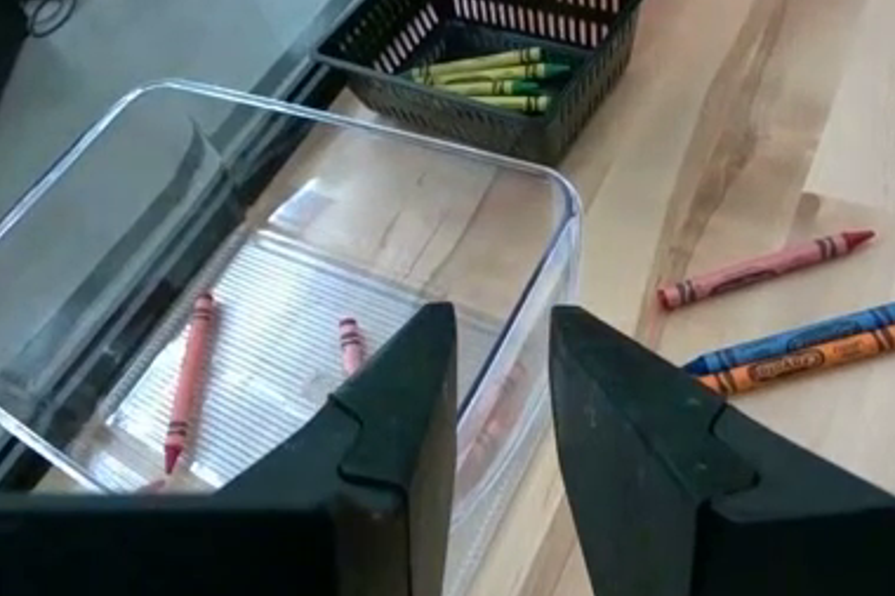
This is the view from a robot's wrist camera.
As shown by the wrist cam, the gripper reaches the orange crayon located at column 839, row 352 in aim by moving down.
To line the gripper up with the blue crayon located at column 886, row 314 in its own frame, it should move 162 millimetres right and 83 millimetres down.
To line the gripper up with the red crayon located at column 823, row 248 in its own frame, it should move 151 millimetres right and 70 millimetres down.
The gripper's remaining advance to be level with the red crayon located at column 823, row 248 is 195 millimetres.
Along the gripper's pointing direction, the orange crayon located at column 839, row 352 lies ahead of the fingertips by 155 millimetres.
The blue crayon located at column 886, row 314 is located 245 millimetres from the end effector's fingertips.
